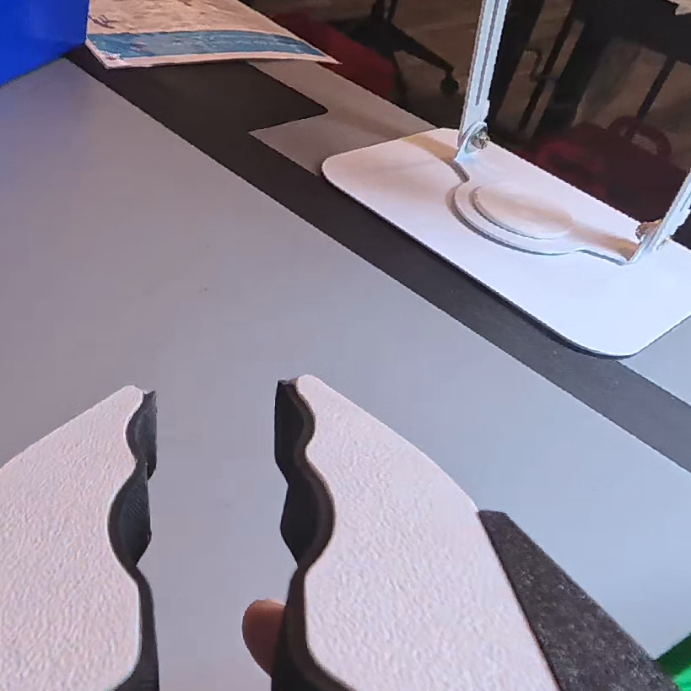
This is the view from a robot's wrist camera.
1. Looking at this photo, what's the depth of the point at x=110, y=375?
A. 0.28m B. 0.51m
A.
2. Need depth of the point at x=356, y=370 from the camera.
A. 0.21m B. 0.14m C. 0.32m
C.
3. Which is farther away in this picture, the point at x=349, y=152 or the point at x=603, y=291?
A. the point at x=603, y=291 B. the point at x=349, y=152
B.
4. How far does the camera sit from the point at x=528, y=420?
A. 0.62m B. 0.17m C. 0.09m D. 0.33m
D.
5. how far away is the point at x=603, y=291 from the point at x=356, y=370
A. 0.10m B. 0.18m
B.
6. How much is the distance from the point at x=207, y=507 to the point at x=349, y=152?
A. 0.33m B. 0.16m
A.
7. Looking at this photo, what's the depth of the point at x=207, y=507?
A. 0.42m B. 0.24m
B.
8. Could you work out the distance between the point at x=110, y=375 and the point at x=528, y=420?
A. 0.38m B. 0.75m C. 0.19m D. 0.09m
C.
